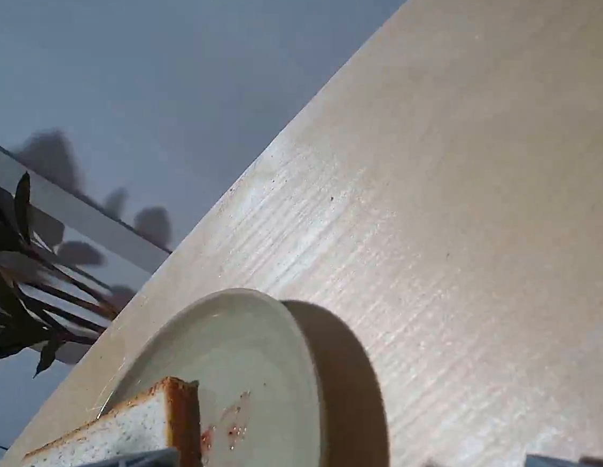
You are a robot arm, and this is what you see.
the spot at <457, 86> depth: 25.2cm
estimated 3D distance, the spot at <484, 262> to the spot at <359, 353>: 6.1cm
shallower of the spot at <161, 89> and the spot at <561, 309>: the spot at <561, 309>
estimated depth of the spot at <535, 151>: 19.2cm
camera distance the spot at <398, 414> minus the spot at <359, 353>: -3.1cm
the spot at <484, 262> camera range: 18.2cm
